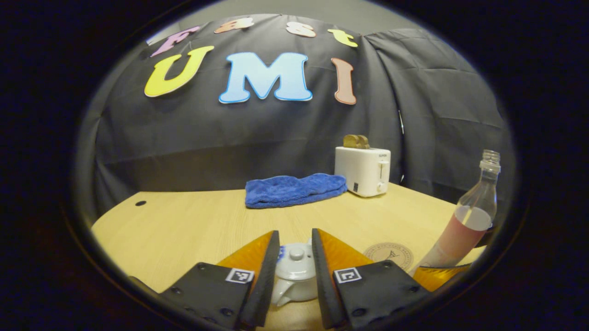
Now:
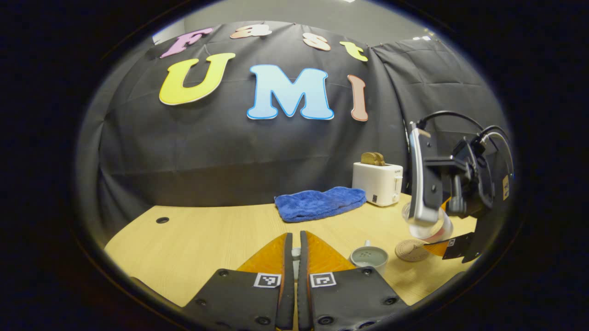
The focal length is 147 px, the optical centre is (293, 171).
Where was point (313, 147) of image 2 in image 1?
[288, 130]
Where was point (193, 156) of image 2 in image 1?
[170, 142]
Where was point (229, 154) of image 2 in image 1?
[202, 138]
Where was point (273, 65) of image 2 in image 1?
[250, 52]
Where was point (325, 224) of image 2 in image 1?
[288, 212]
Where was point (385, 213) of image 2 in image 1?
[369, 205]
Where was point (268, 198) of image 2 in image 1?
[241, 184]
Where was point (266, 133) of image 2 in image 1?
[238, 116]
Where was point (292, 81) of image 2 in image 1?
[268, 65]
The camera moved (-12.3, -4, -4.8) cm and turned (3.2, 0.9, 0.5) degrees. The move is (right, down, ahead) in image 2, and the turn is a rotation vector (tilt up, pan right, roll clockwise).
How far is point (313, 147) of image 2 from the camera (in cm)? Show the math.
Same point in image 1: (288, 130)
Lens distortion: too large to triangulate
Depth: about 65.8 cm
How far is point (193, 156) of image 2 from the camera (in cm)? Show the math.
Same point in image 1: (170, 142)
Lens distortion: too large to triangulate
Depth: about 49.9 cm
